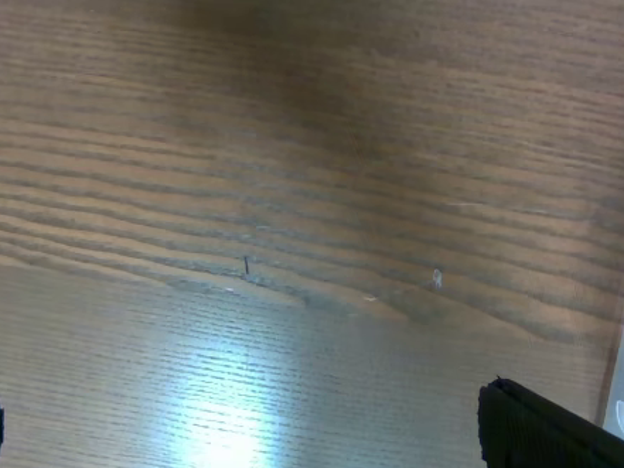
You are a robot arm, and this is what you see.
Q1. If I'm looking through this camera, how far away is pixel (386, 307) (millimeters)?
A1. 269 mm

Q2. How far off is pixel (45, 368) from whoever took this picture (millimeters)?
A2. 253 mm

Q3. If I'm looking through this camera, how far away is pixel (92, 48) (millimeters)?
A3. 239 mm

